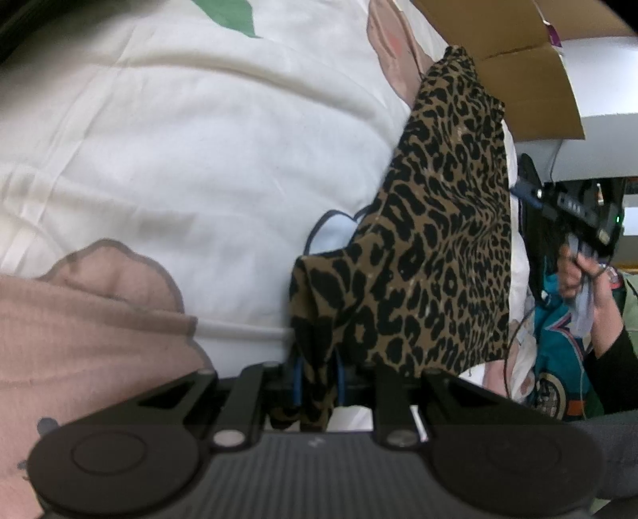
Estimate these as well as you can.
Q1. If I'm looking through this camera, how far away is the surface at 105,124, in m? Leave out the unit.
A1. 0.08

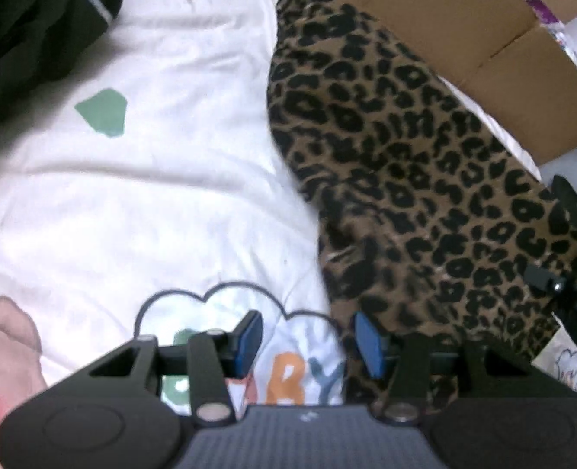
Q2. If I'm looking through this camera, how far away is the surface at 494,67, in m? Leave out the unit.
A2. 0.38

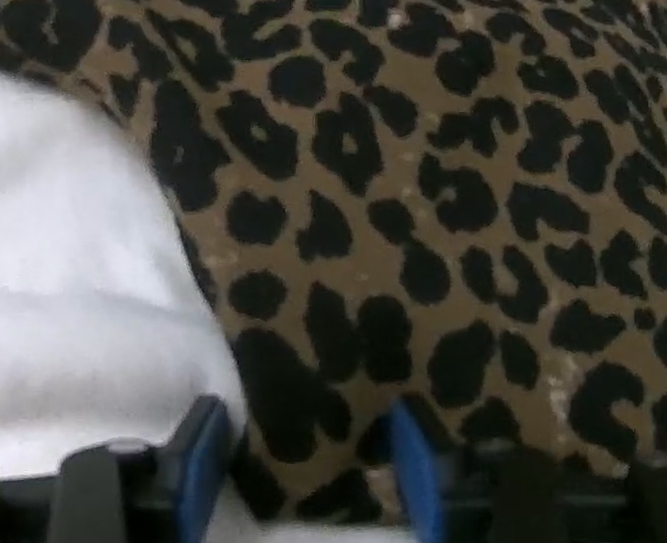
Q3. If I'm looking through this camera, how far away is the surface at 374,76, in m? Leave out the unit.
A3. 0.19

